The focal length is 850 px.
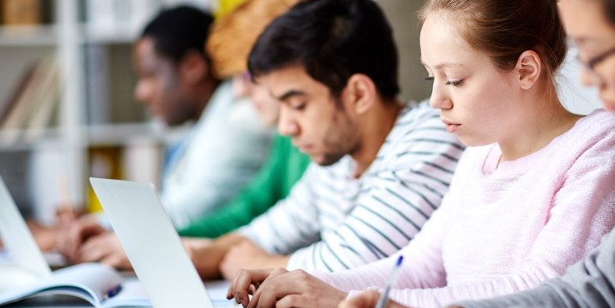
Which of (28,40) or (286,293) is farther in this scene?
(28,40)

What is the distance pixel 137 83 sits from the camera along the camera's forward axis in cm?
343

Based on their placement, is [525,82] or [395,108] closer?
[525,82]

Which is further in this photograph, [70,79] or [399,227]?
[70,79]

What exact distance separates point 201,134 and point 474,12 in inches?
66.6

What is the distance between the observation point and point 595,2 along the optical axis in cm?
78

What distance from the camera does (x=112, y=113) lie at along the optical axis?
3381mm

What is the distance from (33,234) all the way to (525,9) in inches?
63.7

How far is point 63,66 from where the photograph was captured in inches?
130

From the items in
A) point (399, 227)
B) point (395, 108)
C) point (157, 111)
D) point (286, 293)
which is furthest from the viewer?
point (157, 111)

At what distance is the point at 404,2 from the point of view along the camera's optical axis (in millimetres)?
2945

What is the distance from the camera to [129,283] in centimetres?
155

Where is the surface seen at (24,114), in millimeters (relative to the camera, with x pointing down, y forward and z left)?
(-151, 3279, 1088)

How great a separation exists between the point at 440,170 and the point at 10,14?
2.35 metres

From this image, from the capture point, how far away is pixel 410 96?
2.93 metres

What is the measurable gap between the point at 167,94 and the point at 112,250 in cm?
121

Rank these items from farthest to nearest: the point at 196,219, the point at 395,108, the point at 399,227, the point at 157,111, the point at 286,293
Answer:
the point at 157,111 → the point at 196,219 → the point at 395,108 → the point at 399,227 → the point at 286,293

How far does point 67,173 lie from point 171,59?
74 centimetres

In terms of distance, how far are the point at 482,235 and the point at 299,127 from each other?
525mm

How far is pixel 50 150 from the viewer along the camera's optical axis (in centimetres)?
329

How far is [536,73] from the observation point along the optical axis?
1082mm

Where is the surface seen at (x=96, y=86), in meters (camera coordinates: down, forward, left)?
(-0.26, 3.33, 0.82)

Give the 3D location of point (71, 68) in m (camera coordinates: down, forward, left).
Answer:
(-0.33, 3.28, 0.91)
